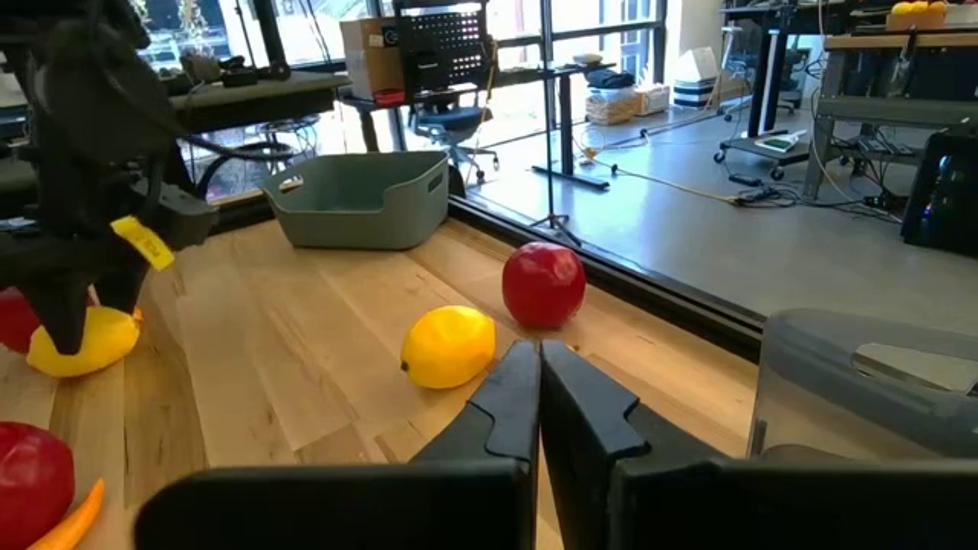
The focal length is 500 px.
After a left-right flip of the image, is the yellow fruit seen at x=450, y=342 to the left or right of the yellow lemon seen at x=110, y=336?
=> left
If a wipe transition reveals the image starting from the left edge, is the gripper revealed after or before the yellow lemon?
=> after
